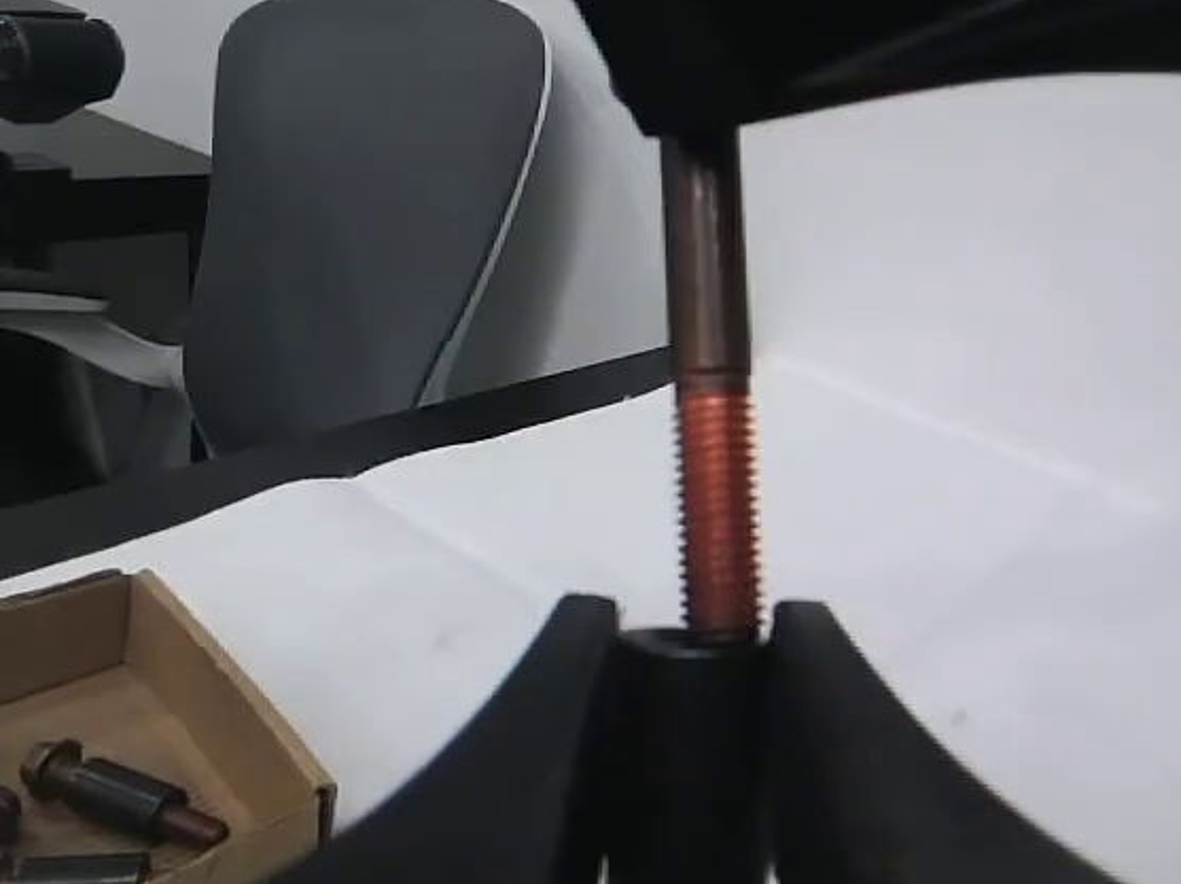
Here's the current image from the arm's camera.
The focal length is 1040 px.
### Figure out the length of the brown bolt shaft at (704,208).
53 millimeters

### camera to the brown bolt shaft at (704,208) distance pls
112 millimeters

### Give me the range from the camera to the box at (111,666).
414 millimeters

